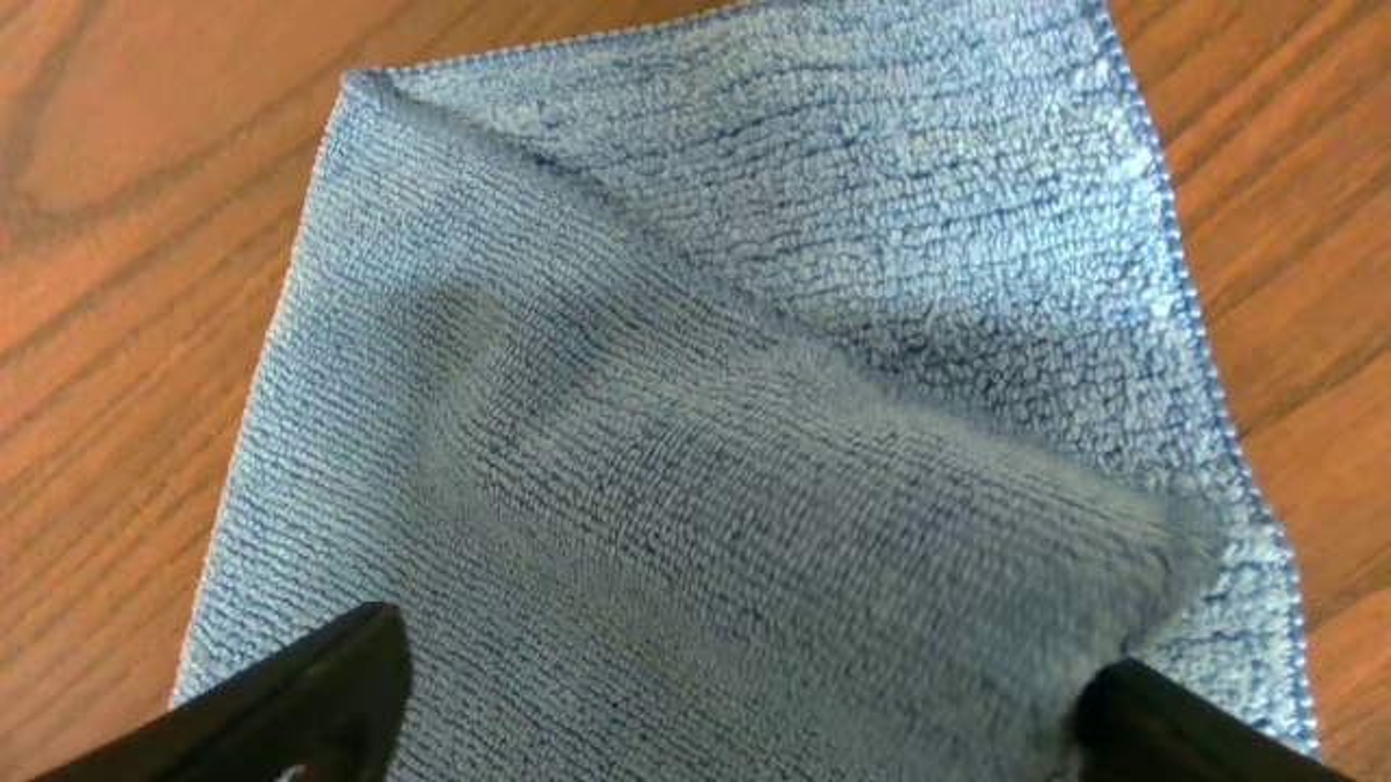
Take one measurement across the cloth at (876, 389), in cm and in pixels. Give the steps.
Actual size ≈ 15.7 cm
Endpoints: (253, 389), (1218, 389)
Apparent size = 1218 − 253 = 965 px
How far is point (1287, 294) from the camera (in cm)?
9.9
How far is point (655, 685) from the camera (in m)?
0.104
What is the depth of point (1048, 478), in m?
0.092
